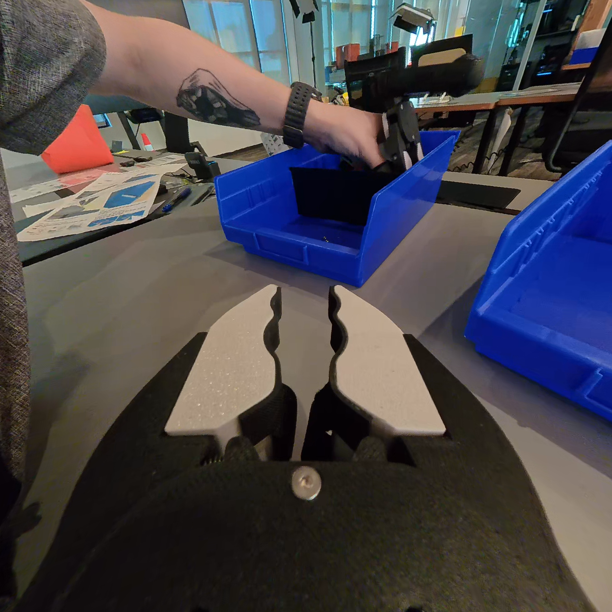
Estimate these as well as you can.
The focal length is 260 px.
How long would a straight line from point <68, 87> to point <323, 207> be?
[A] 153 mm
[B] 312 mm
-> B
Work out how far point <68, 87> is from the camera's viewpoint.
[A] 509 mm
[B] 259 mm
-> B
I'd like to know which is nearer the camera: point <486, 0> or point <323, 207>.
[A] point <486, 0>
[B] point <323, 207>
-> B
Give me the depth of point <552, 107>.
[A] 2676 mm
[B] 520 mm
[C] 1551 mm
[D] 898 mm
-> C
Say whether point <354, 66> sits closer to the lens than point <320, 372> does.
[A] Yes
[B] No
-> B
Kindly provide the distance between point <320, 372> and point <486, 0>.
[A] 3791 mm
[B] 7462 mm
-> B
What is the distance between the camera and point <363, 238>?
[A] 227 mm
[B] 121 mm
-> A
